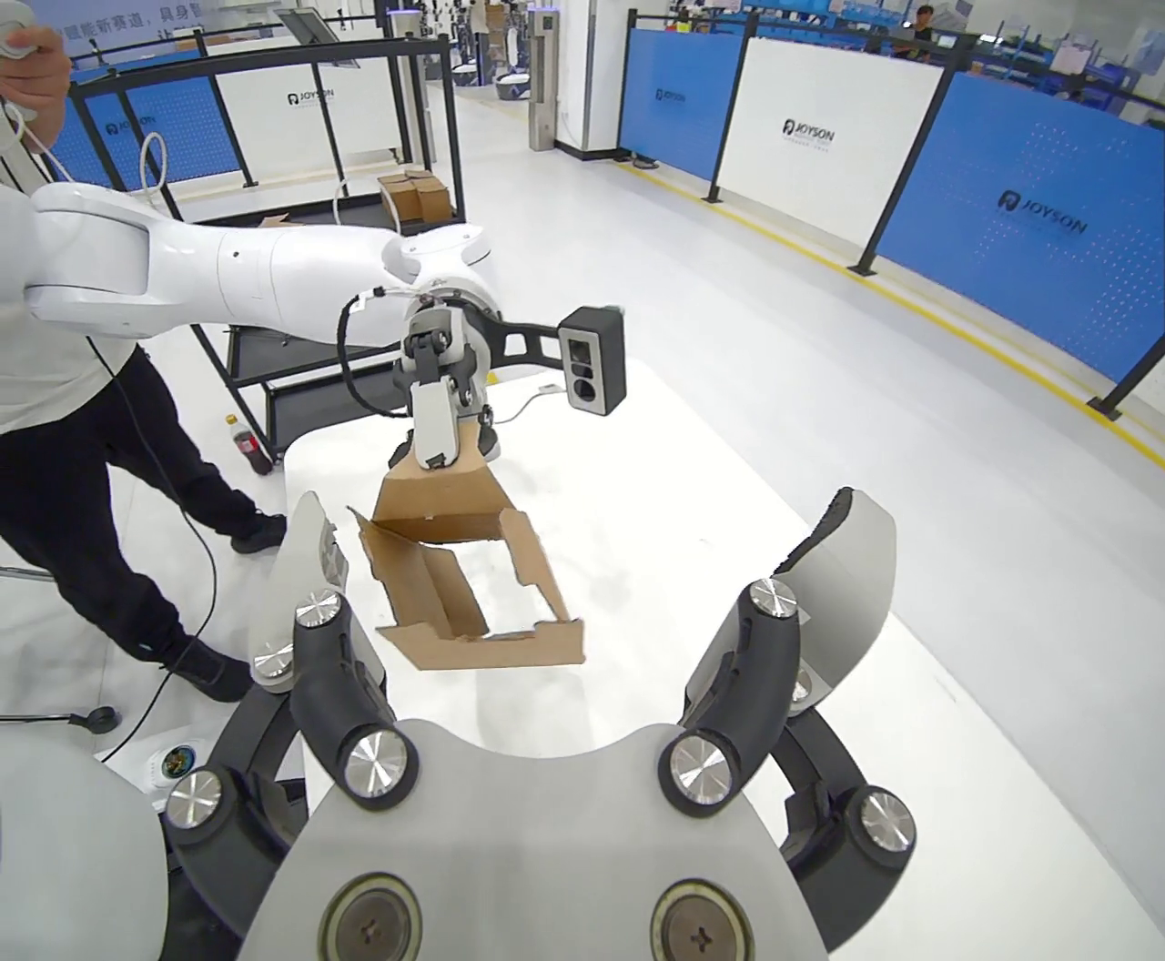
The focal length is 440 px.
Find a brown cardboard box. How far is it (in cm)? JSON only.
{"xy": [450, 505], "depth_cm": 22.9}
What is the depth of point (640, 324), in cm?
210.6
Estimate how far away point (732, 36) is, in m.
2.607
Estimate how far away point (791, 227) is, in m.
2.890
